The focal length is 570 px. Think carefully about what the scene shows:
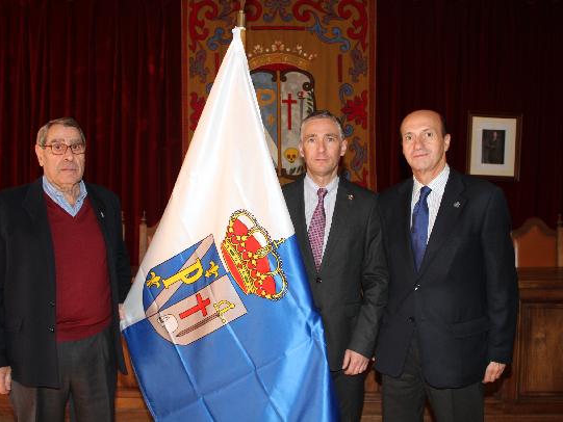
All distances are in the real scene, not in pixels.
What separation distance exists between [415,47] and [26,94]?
3491mm

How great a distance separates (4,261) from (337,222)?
1.13 m

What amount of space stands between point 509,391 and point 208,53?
357cm

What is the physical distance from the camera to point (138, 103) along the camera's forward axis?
508cm

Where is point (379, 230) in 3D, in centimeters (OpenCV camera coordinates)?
(35, 7, 206)

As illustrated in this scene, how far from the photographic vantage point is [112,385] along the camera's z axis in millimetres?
2062

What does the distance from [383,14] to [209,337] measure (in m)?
4.10

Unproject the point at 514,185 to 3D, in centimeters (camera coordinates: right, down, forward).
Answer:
(220, -24, 540)

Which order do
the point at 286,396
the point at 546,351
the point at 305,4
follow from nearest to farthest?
the point at 286,396, the point at 546,351, the point at 305,4

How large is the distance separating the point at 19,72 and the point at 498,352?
462cm

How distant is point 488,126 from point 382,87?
1051 millimetres

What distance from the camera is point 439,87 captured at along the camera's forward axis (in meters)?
5.25

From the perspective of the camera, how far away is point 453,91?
5.25 m

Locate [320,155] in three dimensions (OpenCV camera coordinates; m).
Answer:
(0.14, -0.20, 2.04)

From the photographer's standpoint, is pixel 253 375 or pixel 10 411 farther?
pixel 10 411

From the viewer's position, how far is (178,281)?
1872mm

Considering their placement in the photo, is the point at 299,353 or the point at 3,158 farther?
the point at 3,158

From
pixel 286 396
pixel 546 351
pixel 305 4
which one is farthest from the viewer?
pixel 305 4

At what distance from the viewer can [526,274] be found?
130 inches

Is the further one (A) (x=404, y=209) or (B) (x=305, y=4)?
(B) (x=305, y=4)

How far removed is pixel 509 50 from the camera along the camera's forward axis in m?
5.26

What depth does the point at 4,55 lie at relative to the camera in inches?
196

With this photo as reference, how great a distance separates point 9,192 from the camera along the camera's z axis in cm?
195
